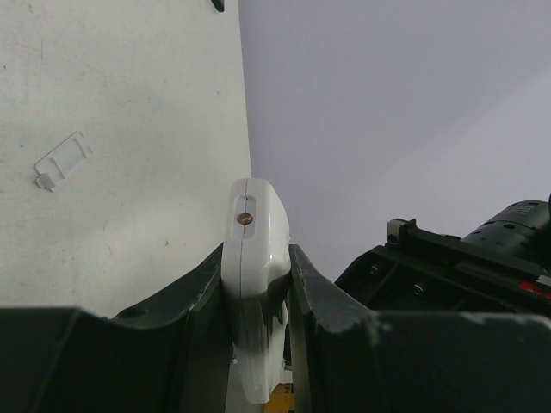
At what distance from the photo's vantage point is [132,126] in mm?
344

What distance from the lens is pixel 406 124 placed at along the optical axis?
74.5 centimetres

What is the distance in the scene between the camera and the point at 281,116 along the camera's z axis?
790mm

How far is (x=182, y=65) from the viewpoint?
1.509 feet

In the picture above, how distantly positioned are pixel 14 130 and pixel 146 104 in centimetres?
17.0

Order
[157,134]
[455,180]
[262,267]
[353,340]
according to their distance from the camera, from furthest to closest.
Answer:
[455,180] > [157,134] > [262,267] > [353,340]

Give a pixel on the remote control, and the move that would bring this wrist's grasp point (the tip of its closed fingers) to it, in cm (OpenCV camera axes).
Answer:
[254, 233], offset (-0.1, -1.0, -4.4)

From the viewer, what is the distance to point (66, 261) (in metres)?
0.257

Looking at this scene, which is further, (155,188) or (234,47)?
(234,47)

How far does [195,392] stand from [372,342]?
2.22 inches

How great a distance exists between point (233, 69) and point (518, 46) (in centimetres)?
58.5

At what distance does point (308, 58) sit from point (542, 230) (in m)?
0.661

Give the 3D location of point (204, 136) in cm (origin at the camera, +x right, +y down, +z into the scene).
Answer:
(-10.8, -11.6, 52.9)

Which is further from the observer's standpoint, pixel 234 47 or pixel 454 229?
pixel 454 229

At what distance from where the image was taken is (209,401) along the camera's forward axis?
0.088 metres

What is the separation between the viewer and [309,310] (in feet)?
0.249

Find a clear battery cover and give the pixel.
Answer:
(63, 160)

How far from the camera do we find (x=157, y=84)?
0.397 metres

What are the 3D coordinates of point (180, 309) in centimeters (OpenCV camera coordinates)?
(-2.1, 2.2, 7.6)
